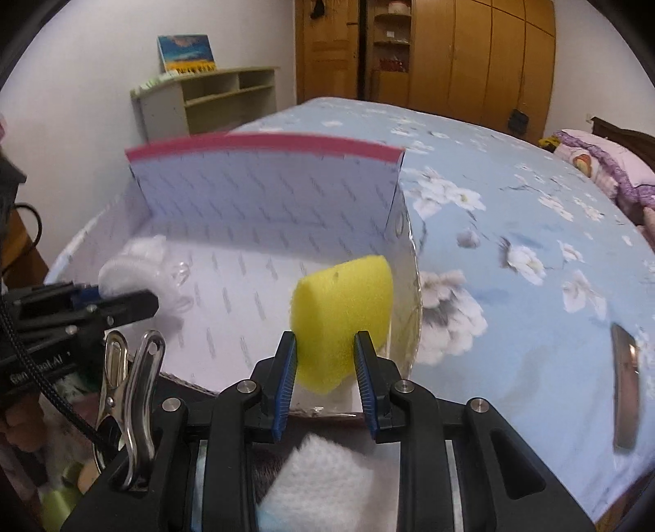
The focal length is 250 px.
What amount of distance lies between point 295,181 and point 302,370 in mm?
146

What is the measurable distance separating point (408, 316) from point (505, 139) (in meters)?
1.204

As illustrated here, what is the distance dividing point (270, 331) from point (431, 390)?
10.7cm

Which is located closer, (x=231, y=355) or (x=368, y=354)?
(x=368, y=354)

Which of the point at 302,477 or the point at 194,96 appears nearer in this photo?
the point at 302,477

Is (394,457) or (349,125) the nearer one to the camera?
(394,457)

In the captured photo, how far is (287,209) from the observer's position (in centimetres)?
22.0

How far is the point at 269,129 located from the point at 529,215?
0.590m

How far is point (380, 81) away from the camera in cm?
213.1

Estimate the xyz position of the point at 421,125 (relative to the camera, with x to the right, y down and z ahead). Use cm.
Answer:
(29.5, -47.2, 65.6)

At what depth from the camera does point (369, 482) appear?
96 millimetres

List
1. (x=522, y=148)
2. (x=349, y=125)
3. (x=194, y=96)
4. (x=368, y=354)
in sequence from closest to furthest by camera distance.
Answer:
1. (x=368, y=354)
2. (x=349, y=125)
3. (x=522, y=148)
4. (x=194, y=96)

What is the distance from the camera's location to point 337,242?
0.215 metres

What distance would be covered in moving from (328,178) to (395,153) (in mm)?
56

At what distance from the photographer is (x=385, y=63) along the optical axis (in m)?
2.080

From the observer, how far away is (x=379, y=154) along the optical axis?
158 millimetres

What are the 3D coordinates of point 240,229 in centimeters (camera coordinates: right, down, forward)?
(-8.3, -4.3, 22.7)

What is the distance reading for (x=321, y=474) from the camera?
0.101 metres

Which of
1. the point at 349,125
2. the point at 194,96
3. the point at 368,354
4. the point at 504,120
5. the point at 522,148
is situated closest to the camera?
the point at 368,354

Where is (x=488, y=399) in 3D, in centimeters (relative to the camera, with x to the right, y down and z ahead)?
(9.8, 7.6, 11.8)

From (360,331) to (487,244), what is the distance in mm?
175

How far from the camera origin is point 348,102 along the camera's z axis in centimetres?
94.8

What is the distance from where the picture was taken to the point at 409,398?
0.226 feet
